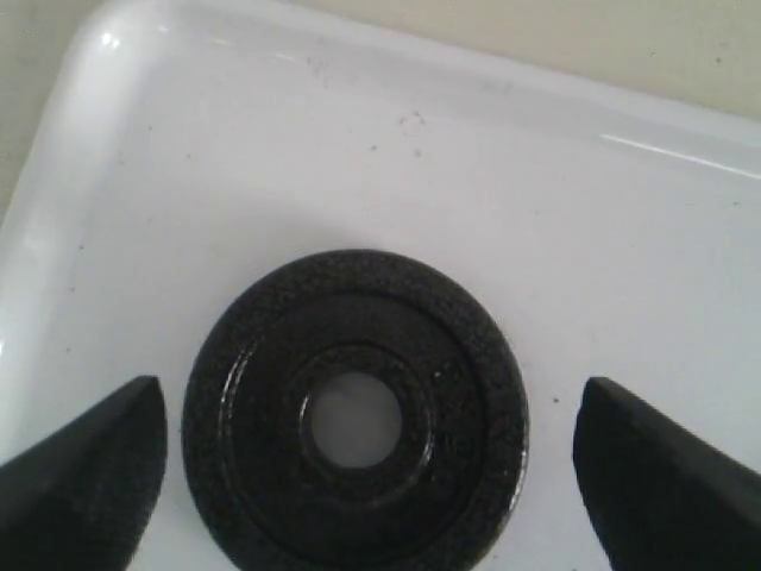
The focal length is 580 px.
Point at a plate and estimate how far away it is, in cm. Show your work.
Pixel: (470, 393)
Edge pixels: (183, 410), (527, 410)
Span in pixels = 527 - 183 = 344 px
Actual span ≈ 8.8 cm
Depth = focal length * actual span / span in pixels = 580 * 8.8 / 344 = 14.8 cm
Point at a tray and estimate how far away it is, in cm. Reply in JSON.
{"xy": [358, 156], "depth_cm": 17.9}
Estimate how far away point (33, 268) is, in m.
0.176
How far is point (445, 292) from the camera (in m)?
0.148
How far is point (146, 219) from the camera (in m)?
0.177
